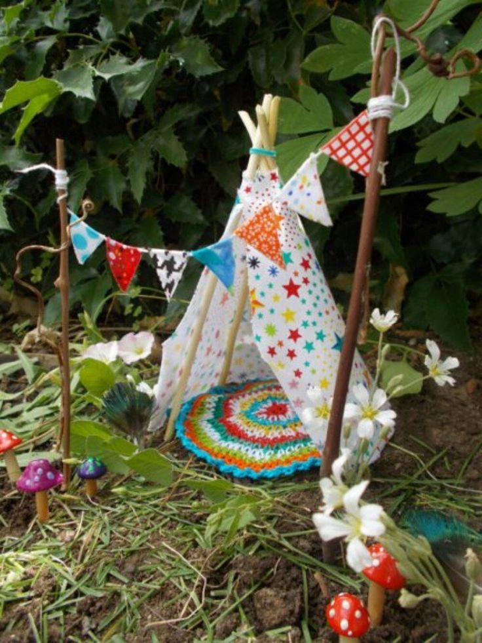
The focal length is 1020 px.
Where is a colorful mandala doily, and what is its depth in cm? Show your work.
Position in the image: (246, 430)
Edge pixels: (179, 413), (318, 451)
Size in the image = √((318 - 179)² + (451 - 413)²) = 144 px
Real size ≈ 8.2 cm
Distance = focal length · real size / size in the image = 1020 · 8.2 / 144 = 58.1 cm
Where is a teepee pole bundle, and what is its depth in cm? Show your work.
Position in the image: (206, 304)
Edge pixels: (167, 440), (269, 94)
Size in the image = √((269 - 167)² + (440 - 94)²) = 361 px
Real size ≈ 19.9 cm
Distance = focal length · real size / size in the image = 1020 · 19.9 / 361 = 56.2 cm
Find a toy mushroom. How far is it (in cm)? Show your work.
Position in the image: (381, 580)
Edge pixels: (376, 624), (382, 545)
Size in the image = √((382 - 376)² + (624 - 545)²) = 79 px
Real size ≈ 3.2 cm
Distance = focal length · real size / size in the image = 1020 · 3.2 / 79 = 41.3 cm
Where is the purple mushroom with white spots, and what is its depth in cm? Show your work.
Position in the image: (40, 484)
Edge pixels: (38, 459), (42, 522)
Size in the image = √((42 - 38)² + (522 - 459)²) = 63 px
Real size ≈ 3.1 cm
Distance = focal length · real size / size in the image = 1020 · 3.1 / 63 = 50.2 cm
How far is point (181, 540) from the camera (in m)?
0.492
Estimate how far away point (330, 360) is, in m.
0.525
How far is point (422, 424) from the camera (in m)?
0.587
